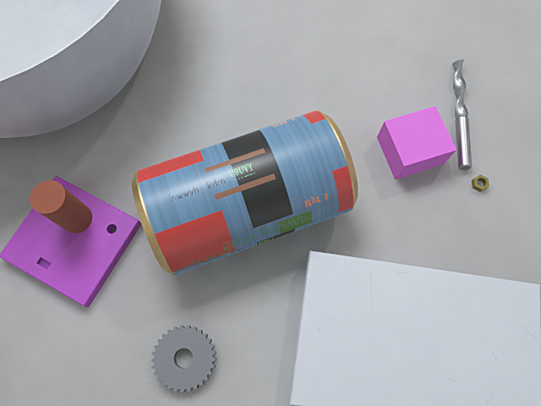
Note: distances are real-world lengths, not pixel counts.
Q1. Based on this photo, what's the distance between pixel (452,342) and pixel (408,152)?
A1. 12 cm

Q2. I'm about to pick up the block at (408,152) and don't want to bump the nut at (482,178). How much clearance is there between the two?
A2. 2 cm

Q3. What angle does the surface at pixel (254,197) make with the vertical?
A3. 62 degrees

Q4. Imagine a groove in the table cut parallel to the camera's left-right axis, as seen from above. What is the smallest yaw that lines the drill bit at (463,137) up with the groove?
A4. 87 degrees

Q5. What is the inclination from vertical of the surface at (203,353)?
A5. 90 degrees

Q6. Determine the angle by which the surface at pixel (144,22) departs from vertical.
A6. 11 degrees

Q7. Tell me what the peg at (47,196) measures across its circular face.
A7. 2 cm

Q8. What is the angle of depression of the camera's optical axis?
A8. 72 degrees

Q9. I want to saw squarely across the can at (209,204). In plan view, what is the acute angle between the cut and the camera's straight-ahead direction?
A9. 21 degrees

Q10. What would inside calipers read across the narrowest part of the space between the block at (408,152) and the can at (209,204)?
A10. 4 cm

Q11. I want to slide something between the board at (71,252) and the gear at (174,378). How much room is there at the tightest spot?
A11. 5 cm

